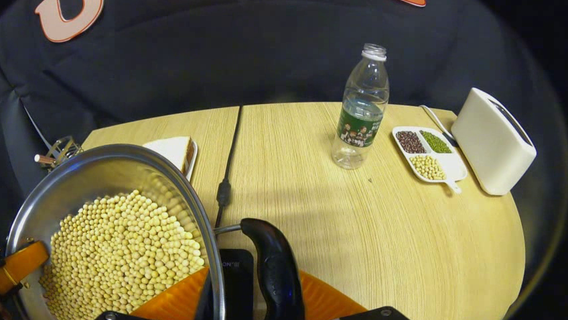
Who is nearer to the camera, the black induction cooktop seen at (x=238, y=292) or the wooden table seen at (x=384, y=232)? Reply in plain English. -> Looks like the black induction cooktop.
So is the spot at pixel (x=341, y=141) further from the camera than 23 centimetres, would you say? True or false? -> true
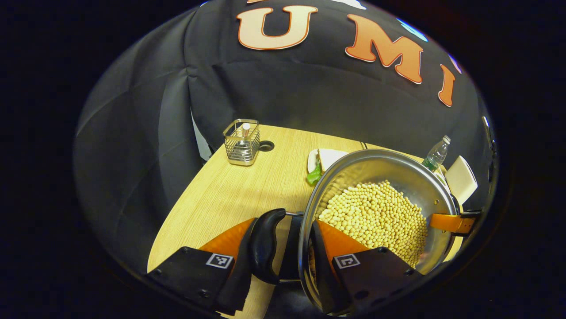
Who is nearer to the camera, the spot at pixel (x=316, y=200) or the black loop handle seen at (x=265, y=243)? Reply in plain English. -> Looks like the black loop handle seen at (x=265, y=243).
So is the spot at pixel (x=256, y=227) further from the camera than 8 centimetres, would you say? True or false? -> true
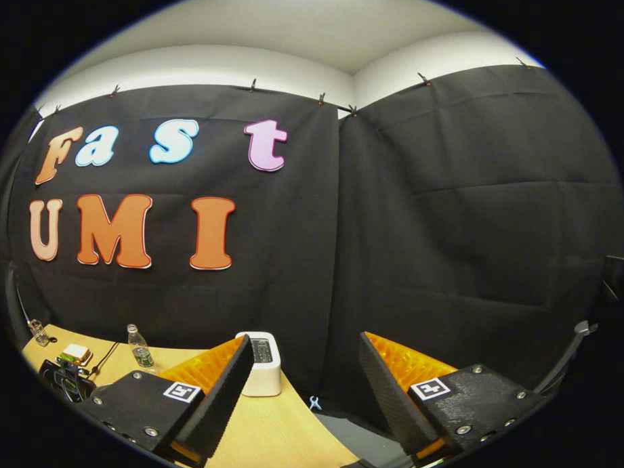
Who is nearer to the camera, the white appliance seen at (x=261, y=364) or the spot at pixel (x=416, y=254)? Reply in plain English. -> Looks like the white appliance seen at (x=261, y=364).
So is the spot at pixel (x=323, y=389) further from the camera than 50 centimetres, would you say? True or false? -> true
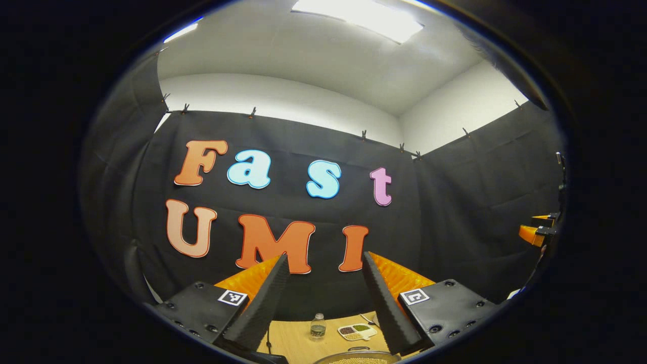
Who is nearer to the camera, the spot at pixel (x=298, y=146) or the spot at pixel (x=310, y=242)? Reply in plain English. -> Looks like the spot at pixel (x=310, y=242).
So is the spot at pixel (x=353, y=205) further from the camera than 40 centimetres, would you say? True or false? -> true
